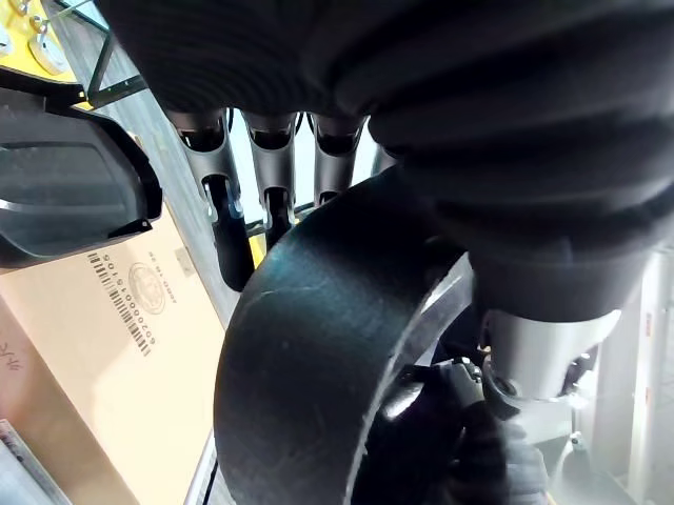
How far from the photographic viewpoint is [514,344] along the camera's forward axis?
0.086 meters

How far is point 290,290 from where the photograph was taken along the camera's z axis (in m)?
0.085

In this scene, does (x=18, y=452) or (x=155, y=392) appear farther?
(x=155, y=392)

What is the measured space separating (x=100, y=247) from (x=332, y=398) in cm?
31.9

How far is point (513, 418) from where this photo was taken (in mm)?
122

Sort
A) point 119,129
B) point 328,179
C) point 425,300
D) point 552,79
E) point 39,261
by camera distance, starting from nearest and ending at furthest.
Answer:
point 552,79 → point 425,300 → point 328,179 → point 39,261 → point 119,129

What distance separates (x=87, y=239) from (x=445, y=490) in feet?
1.013

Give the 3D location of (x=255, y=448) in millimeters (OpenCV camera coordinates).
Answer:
(-22, 48, 84)

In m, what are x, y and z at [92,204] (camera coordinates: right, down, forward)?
(-0.220, -0.053, 0.288)

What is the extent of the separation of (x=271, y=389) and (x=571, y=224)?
7.5cm

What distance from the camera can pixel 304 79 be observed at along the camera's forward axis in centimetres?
6.4

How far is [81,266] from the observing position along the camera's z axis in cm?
27.2

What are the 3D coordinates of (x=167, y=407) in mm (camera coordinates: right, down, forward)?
(-171, 145, 323)

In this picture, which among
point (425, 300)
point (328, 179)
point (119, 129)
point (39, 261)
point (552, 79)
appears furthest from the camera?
point (119, 129)

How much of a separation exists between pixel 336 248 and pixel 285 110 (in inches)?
1.40

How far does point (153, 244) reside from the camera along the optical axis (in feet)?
1.272

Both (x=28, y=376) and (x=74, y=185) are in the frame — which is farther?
(x=74, y=185)

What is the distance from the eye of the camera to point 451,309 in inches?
6.68

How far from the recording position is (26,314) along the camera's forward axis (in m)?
0.213

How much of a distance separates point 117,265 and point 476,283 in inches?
13.54

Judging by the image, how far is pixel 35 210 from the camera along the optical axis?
229 mm

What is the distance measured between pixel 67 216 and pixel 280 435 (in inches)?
10.98
